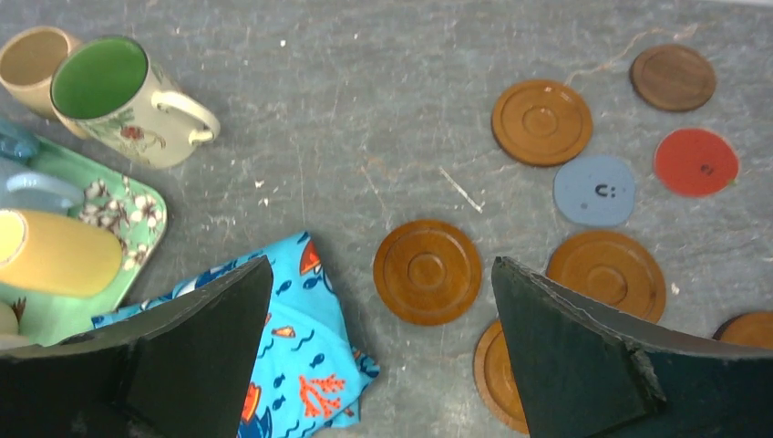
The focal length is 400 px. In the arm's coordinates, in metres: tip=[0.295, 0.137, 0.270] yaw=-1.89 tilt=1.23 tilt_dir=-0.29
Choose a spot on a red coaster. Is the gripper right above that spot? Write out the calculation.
Red coaster: at (696, 164)
Spot straight below the gripper: (406, 325)
Error right in the image ≈ 0.315 m
Error up in the image ≈ 0.163 m
Image right, in the arm's axes = (cos(yaw), sin(yaw)) = (cos(-1.89), sin(-1.89)) = (-0.314, -0.949)
Image up, in the arm's axes = (-sin(yaw), cos(yaw)) = (0.949, -0.314)
Move = error right × image right + error up × image up = 0.315 × (-0.314, -0.949) + 0.163 × (0.949, -0.314) = (0.056, -0.350) m
Target = tip + move = (0.295, 0.137) + (0.056, -0.350) = (0.351, -0.213) m
Length of the move = √(0.056² + (-0.350)²) = 0.354 m
Lined up (within 0.02 m)? 0.354 ≥ 0.02, so no
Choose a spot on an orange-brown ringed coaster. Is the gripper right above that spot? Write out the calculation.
Orange-brown ringed coaster: at (427, 259)
Spot straight below the gripper: (406, 325)
Error right in the image ≈ 0.023 m
Error up in the image ≈ 0.064 m
Image right, in the arm's axes = (cos(yaw), sin(yaw)) = (cos(-1.89), sin(-1.89)) = (-0.314, -0.949)
Image up, in the arm's axes = (-sin(yaw), cos(yaw)) = (0.949, -0.314)
Move = error right × image right + error up × image up = 0.023 × (-0.314, -0.949) + 0.064 × (0.949, -0.314) = (0.054, -0.042) m
Target = tip + move = (0.295, 0.137) + (0.054, -0.042) = (0.349, 0.095) m
Length of the move = √(0.054² + (-0.042)²) = 0.068 m
Lined up (within 0.02 m)? 0.068 ≥ 0.02, so no
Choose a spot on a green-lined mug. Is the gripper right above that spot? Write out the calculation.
Green-lined mug: at (138, 99)
Spot straight below the gripper: (406, 325)
Error right in the image ≈ -0.254 m
Error up in the image ≈ 0.205 m
Image right, in the arm's axes = (cos(yaw), sin(yaw)) = (cos(-1.89), sin(-1.89)) = (-0.314, -0.949)
Image up, in the arm's axes = (-sin(yaw), cos(yaw)) = (0.949, -0.314)
Move = error right × image right + error up × image up = -0.254 × (-0.314, -0.949) + 0.205 × (0.949, -0.314) = (0.274, 0.177) m
Target = tip + move = (0.295, 0.137) + (0.274, 0.177) = (0.569, 0.314) m
Length of the move = √(0.274² + 0.177²) = 0.326 m
Lined up (within 0.02 m)? 0.326 ≥ 0.02, so no
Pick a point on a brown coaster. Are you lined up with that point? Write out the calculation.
Brown coaster: at (541, 116)
Spot straight below the gripper: (406, 325)
Error right in the image ≈ 0.157 m
Error up in the image ≈ 0.228 m
Image right, in the arm's axes = (cos(yaw), sin(yaw)) = (cos(-1.89), sin(-1.89)) = (-0.314, -0.949)
Image up, in the arm's axes = (-sin(yaw), cos(yaw)) = (0.949, -0.314)
Move = error right × image right + error up × image up = 0.157 × (-0.314, -0.949) + 0.228 × (0.949, -0.314) = (0.167, -0.221) m
Target = tip + move = (0.295, 0.137) + (0.167, -0.221) = (0.462, -0.084) m
Length of the move = √(0.167² + (-0.221)²) = 0.277 m
Lined up (within 0.02 m)? 0.277 ≥ 0.02, so no
